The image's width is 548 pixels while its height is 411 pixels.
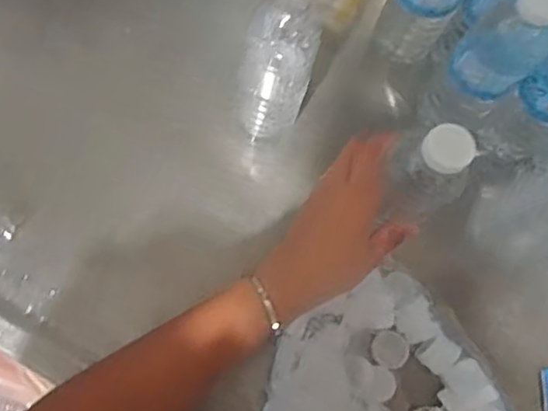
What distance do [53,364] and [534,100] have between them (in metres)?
0.47

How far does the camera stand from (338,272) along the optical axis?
447 mm

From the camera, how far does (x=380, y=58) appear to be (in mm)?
632

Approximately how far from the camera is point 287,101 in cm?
52.4

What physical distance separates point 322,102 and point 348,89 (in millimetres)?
31

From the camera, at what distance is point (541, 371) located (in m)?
0.57

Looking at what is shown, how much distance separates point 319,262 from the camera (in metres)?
0.45

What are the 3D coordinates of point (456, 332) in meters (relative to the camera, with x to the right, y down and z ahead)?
(0.158, 0.111, 0.557)

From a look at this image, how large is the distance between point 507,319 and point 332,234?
0.22m

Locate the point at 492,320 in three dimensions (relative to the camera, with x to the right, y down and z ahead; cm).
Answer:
(19.4, 10.2, 57.2)

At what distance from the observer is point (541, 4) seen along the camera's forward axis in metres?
0.44

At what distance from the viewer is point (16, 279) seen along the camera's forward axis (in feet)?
1.76

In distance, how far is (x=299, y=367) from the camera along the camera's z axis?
51.8cm

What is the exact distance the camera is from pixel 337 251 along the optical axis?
450 millimetres

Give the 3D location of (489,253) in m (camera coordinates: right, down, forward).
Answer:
(0.194, 0.042, 0.575)
